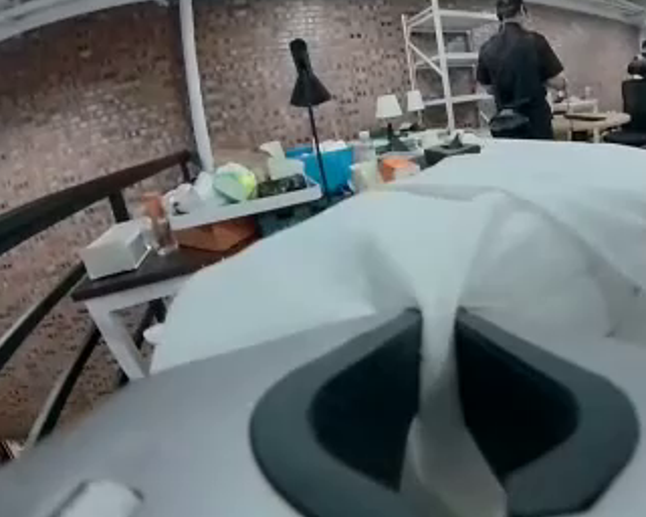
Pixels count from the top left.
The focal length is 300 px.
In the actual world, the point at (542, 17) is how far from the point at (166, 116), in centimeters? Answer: 500.8 centimeters
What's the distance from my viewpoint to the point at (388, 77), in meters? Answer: 2.728 meters
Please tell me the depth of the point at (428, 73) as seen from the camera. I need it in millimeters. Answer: 2755 millimeters
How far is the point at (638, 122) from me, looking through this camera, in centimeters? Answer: 180.4 centimeters
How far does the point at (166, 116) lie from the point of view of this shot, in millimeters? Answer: 2550 millimeters
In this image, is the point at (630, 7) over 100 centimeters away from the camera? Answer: Yep
